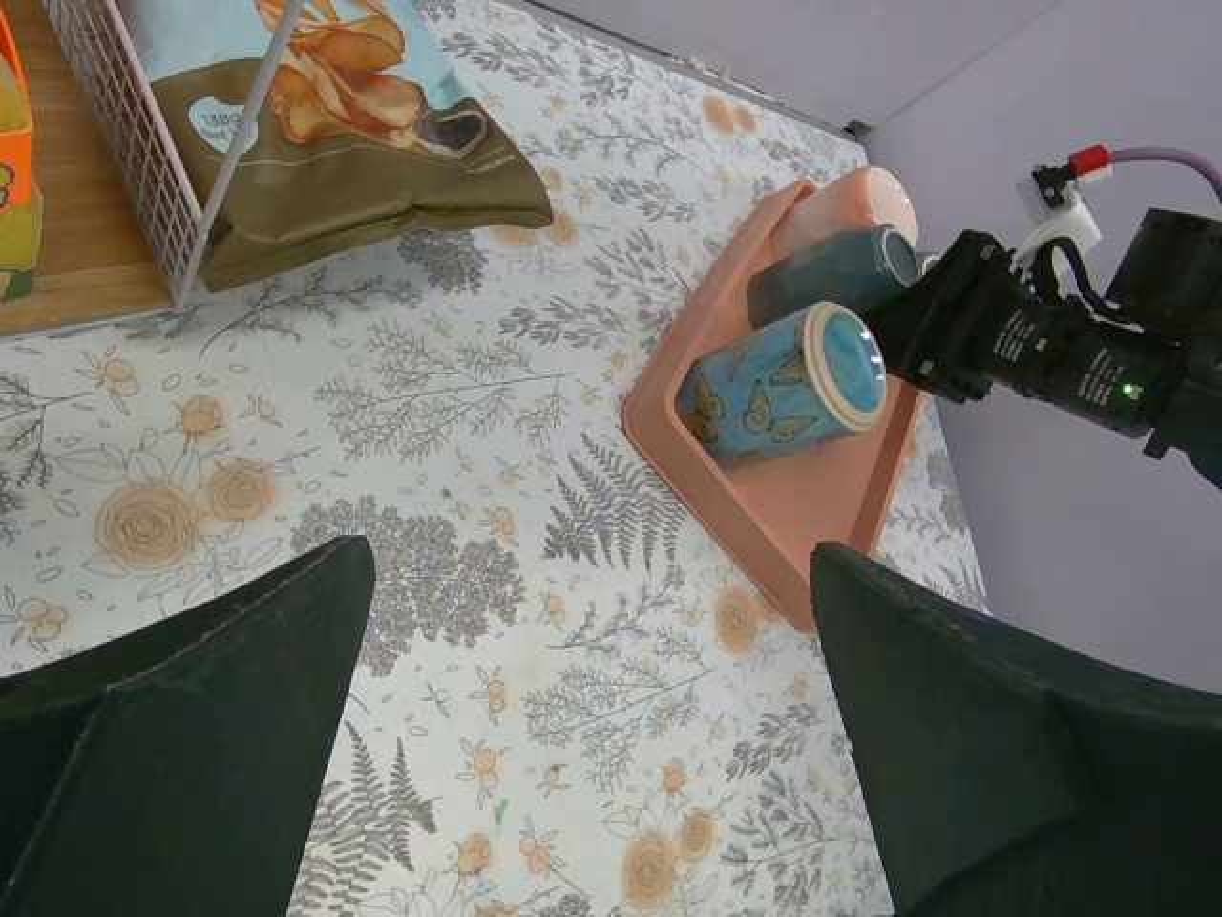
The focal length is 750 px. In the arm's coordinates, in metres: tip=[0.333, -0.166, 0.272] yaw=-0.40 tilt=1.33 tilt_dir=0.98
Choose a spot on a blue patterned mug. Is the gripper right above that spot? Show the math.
Blue patterned mug: pixel (795, 386)
Going straight down, the gripper lands at: (246, 670)
Error right in the image ≈ 0.244 m
Error up in the image ≈ 0.170 m
Image right, in the arm's axes = (cos(yaw), sin(yaw)) = (cos(-0.40), sin(-0.40)) = (0.921, -0.389)
Image up, in the arm's axes = (-sin(yaw), cos(yaw)) = (0.389, 0.921)
Move = error right × image right + error up × image up = 0.244 × (0.921, -0.389) + 0.170 × (0.389, 0.921) = (0.291, 0.062) m
New position = tip + move = (0.333, -0.166) + (0.291, 0.062) = (0.624, -0.104) m
Distance to move = √(0.291² + 0.062²) = 0.298 m
Lined up (within 0.02 m)? 0.298 ≥ 0.02, so no
